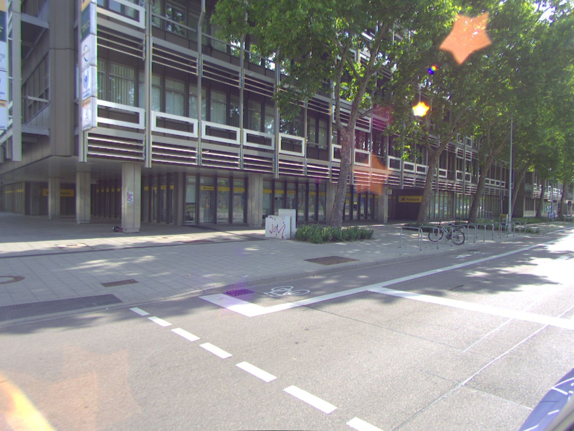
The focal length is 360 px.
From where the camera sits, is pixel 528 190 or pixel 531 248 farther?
pixel 528 190

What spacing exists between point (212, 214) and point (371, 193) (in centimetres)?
1843

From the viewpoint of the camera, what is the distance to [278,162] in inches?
790

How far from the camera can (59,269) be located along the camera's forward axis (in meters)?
8.02

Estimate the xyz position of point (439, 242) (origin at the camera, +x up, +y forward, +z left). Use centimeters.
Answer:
(-120, 1649, -696)

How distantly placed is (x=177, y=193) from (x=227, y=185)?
3.76 m

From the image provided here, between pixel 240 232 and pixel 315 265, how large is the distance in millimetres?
8900

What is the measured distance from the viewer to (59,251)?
1033 cm

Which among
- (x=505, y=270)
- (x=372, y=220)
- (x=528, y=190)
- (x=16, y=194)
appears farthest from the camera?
(x=528, y=190)

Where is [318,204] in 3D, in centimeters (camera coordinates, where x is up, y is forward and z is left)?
(83, 2923, -251)

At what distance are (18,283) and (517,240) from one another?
71.4 ft

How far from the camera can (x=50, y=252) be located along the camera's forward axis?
1017 cm

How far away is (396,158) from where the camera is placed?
98.9ft

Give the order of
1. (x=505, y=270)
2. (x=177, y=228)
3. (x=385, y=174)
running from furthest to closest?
1. (x=385, y=174)
2. (x=177, y=228)
3. (x=505, y=270)

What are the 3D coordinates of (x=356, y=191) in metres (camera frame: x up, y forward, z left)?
(2.24, 33.99, -6.56)

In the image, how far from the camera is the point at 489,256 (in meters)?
12.6

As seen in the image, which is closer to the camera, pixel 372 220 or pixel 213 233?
pixel 213 233

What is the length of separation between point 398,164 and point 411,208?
7342 millimetres

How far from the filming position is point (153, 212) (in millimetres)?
23102

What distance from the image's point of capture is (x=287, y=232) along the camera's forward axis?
51.9ft

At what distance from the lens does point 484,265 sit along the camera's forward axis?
10450mm

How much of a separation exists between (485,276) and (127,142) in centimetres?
1315

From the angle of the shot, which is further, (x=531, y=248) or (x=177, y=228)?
(x=177, y=228)
